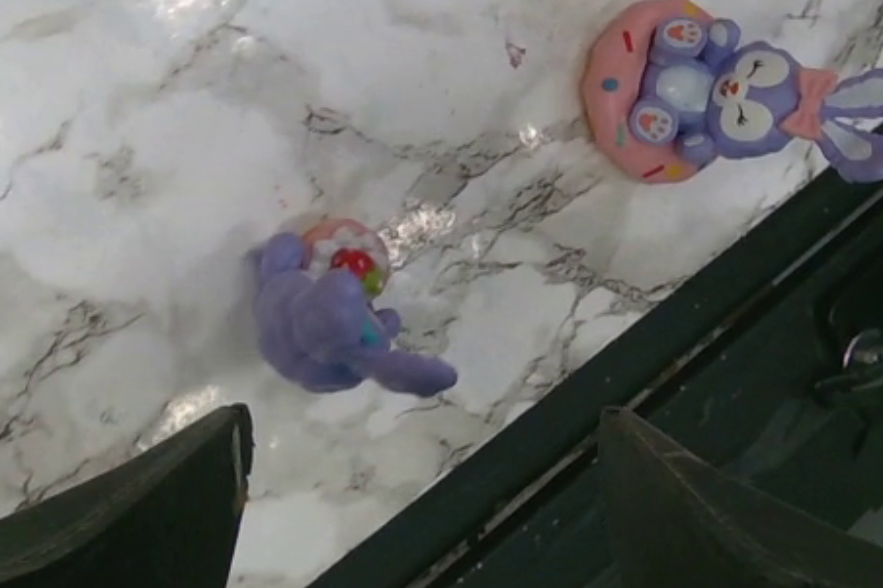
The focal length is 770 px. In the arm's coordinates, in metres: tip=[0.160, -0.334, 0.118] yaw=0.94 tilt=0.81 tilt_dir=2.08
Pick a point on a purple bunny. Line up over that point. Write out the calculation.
Purple bunny: pixel (325, 340)
Spot straight below the gripper: (385, 402)
Gap right in the image ≈ -0.011 m
Gap up in the image ≈ 0.013 m
Image right, in the arm's axes = (cos(yaw), sin(yaw)) = (cos(0.94), sin(0.94)) = (0.590, 0.808)
Image up, in the arm's axes = (-sin(yaw), cos(yaw)) = (-0.808, 0.590)
Move = gap right · image right + gap up · image up = -0.011 · (0.590, 0.808) + 0.013 · (-0.808, 0.590) = (-0.017, -0.001) m
Goal = tip + move = (0.160, -0.334) + (-0.017, -0.001) = (0.143, -0.335) m
Distance to move = √((-0.017)² + (-0.001)²) = 0.017 m
Already lined up (within 0.02 m)? 0.017 < 0.02, so yes
